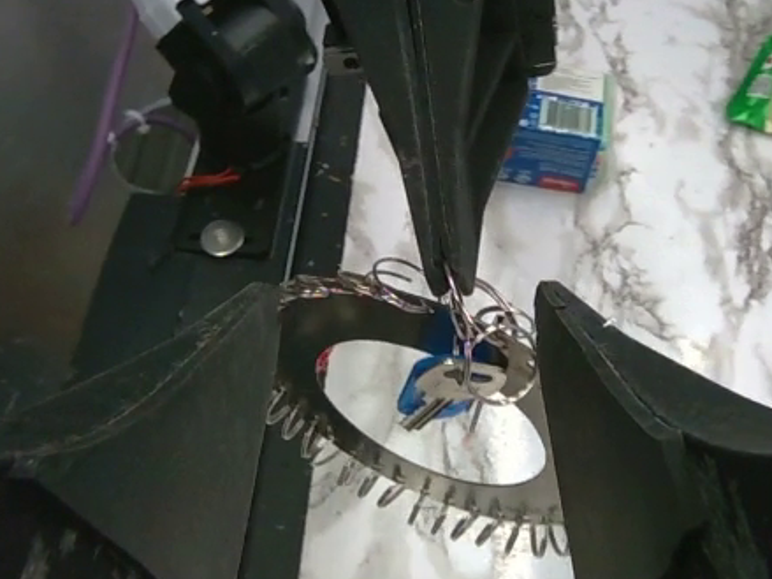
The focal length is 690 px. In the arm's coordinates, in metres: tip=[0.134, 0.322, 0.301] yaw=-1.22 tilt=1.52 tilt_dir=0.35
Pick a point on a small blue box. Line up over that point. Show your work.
Small blue box: at (558, 146)
Going straight down, the gripper lands at: (384, 558)
Gap right in the image ≈ 0.114 m
Gap up in the image ≈ 0.257 m
Image right, in the arm's axes = (cos(yaw), sin(yaw)) = (cos(-1.22), sin(-1.22)) = (0.344, -0.939)
Image up, in the arm's axes = (-sin(yaw), cos(yaw)) = (0.939, 0.344)
Move = gap right × image right + gap up × image up = 0.114 × (0.344, -0.939) + 0.257 × (0.939, 0.344) = (0.281, -0.019) m
Goal = tip + move = (0.134, 0.322) + (0.281, -0.019) = (0.415, 0.303) m
Length of the move = √(0.281² + (-0.019)²) = 0.282 m
Lined up before the move (within 0.02 m)? 0.282 ≥ 0.02, so no
